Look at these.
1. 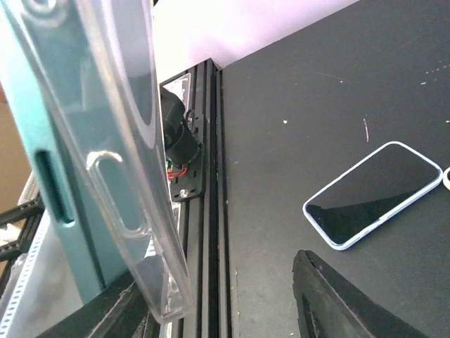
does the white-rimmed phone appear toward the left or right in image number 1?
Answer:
Right.
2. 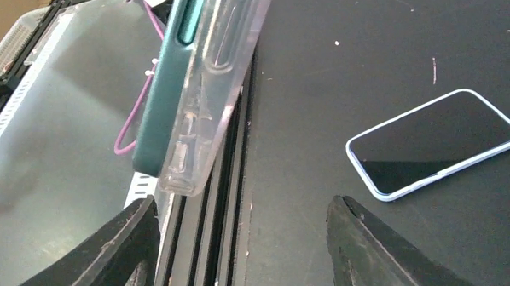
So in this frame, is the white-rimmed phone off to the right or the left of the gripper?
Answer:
Right.
